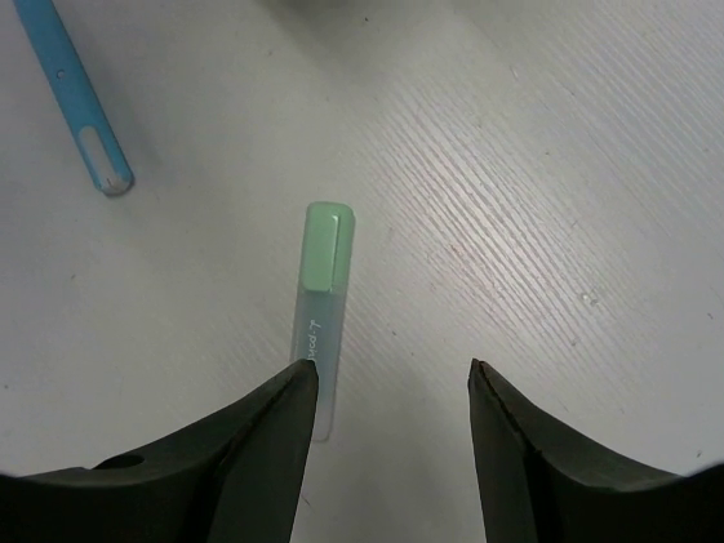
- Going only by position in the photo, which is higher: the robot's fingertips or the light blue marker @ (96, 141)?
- the light blue marker @ (96, 141)
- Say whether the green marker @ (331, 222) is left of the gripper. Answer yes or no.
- yes
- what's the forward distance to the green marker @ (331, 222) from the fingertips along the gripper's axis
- 10.9 cm
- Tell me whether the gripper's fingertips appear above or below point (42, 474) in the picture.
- above
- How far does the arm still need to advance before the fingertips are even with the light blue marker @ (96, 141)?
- 15.1 cm
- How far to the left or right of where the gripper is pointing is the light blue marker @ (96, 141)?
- left by 15.8 cm
